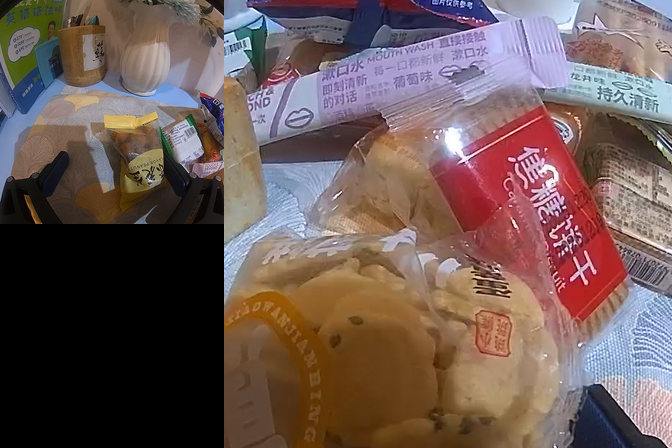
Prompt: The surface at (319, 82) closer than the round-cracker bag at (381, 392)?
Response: No.

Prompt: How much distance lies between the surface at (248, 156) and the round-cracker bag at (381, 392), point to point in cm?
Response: 8.6 centimeters.

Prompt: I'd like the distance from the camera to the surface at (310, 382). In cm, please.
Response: 7.1 centimeters.

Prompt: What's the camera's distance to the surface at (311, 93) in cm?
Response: 14.1 centimeters.

